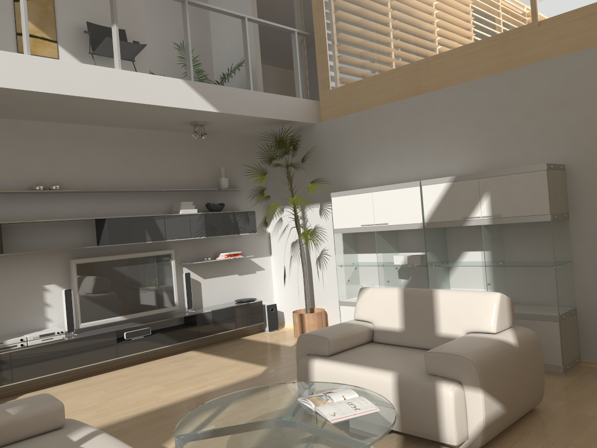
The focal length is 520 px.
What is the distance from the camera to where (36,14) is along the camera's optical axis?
5.40m

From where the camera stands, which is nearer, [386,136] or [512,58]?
[512,58]

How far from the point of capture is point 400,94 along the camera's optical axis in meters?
5.82

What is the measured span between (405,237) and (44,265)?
3.85 meters

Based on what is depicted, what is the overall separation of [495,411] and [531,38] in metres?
3.44

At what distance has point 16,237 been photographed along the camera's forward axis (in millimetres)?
5154

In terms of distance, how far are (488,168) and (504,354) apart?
2.34 metres

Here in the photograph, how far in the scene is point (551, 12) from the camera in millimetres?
4658

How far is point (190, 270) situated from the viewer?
6.51m

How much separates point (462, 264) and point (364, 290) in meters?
1.20

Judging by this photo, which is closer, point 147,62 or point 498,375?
point 498,375

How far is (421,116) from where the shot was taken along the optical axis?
5.54 m

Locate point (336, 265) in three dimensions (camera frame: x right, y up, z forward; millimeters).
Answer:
(443, -477, 5996)

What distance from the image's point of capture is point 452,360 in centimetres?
308

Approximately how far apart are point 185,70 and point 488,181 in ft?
16.9

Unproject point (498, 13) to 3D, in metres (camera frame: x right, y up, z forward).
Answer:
(1.92, 2.03, 4.98)

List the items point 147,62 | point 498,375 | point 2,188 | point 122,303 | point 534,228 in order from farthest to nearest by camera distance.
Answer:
point 147,62
point 122,303
point 2,188
point 534,228
point 498,375

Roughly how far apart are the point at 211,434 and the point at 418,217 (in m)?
3.21

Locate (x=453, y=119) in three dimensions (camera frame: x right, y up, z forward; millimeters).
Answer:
(1582, 1060, 5264)

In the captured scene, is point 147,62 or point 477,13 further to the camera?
point 147,62

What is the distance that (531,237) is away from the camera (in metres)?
4.77

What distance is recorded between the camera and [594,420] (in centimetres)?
334

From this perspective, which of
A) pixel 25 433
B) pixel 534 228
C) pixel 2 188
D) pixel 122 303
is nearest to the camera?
pixel 25 433
